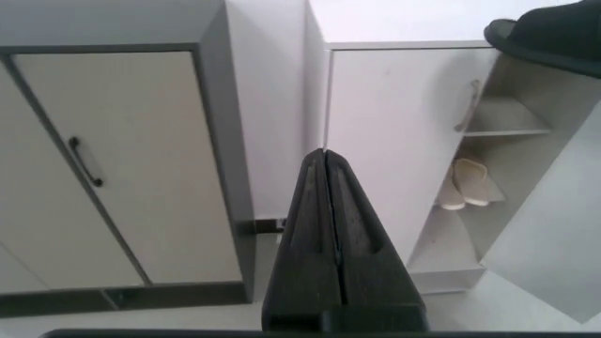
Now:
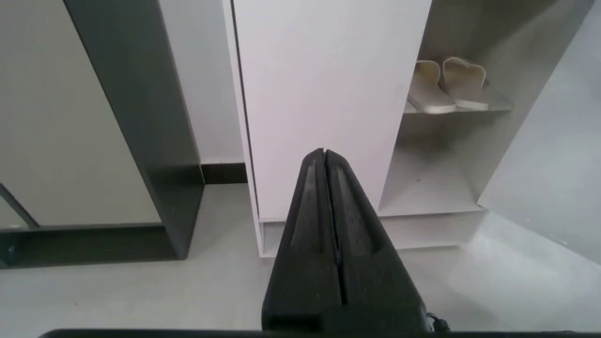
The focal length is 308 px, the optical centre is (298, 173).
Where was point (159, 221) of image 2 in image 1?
[240, 279]
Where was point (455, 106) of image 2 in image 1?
[465, 203]
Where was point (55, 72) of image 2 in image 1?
[197, 200]
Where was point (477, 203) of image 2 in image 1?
[479, 263]
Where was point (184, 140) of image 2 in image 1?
[249, 208]
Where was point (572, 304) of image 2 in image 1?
out of view
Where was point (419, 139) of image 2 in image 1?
hidden
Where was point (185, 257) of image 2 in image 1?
[252, 301]
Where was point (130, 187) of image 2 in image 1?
[225, 260]
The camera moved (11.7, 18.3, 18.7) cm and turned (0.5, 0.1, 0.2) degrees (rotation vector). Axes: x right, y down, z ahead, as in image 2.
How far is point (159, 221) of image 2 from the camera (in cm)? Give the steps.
In image 1: (240, 279)
Lens distortion: small
With the camera's turn undone = (240, 279) rotated by (-0.5, -0.1, -0.2) degrees = (240, 282)
Parallax in x = 240 - 159 = 81 px
Pixels from centre = 240 - 298 = -58 px
Depth = (focal length * move right - pixels from centre * move ahead) / parallax = (308 * 11.7 - (-58) * 18.7) / 81 = (3603.6 - (-1084.6)) / 81 = 4688.2 / 81 = 57.9 cm
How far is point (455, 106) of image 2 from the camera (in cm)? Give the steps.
In image 1: (465, 203)
Lens distortion: small
With the camera's turn undone = (465, 203) rotated by (-0.5, -0.1, -0.2) degrees = (465, 205)
Parallax in y = 205 - 106 = 99 px
Pixels from centre = 205 - 173 = 32 px
Depth = (focal length * move down - pixels from centre * move ahead) / parallax = (308 * 18.3 - 32 * 18.7) / 99 = (5636.4 - 598.4) / 99 = 5038 / 99 = 50.9 cm
